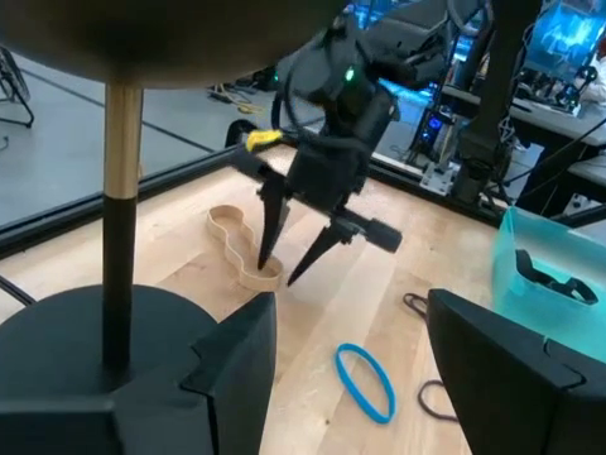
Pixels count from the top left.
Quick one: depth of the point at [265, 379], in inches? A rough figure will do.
The estimated depth of the point at [265, 379] from the camera is 4 inches.

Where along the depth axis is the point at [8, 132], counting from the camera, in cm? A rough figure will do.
The camera is separated from the point at [8, 132] by 247 centimetres.

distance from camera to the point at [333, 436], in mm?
Along the camera's viewing axis, the point at [333, 436] is 277 millimetres out.

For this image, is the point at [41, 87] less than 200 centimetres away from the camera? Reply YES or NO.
NO

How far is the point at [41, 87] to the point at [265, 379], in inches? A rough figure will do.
The point at [41, 87] and the point at [265, 379] sit about 157 inches from each other.

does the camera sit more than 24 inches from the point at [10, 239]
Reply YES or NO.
NO

